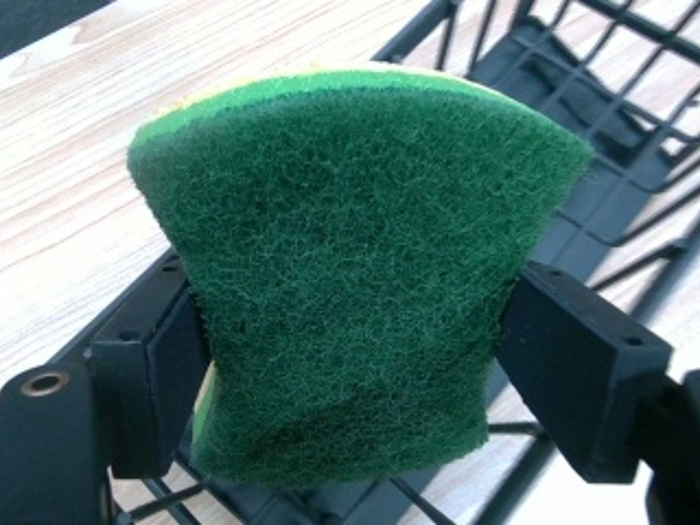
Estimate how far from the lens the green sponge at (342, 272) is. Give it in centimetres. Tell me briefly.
The green sponge at (342, 272) lies at roughly 8.0 cm from the camera.

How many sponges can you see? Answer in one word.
One

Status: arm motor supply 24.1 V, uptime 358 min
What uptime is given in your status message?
The uptime is 358 minutes.

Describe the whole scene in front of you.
A sponge with a rough dark green side is pinched between two black gripper fingers, so its middle is squeezed in. Behind it is a dark wire basket with a grid of thin bars. The basket sits on a pale surface with a wood-grain pattern.

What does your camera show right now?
My black gripper is squeezing a green scouring sponge above a dark wire basket on a light wood-grain surface.

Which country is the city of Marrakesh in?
Morocco

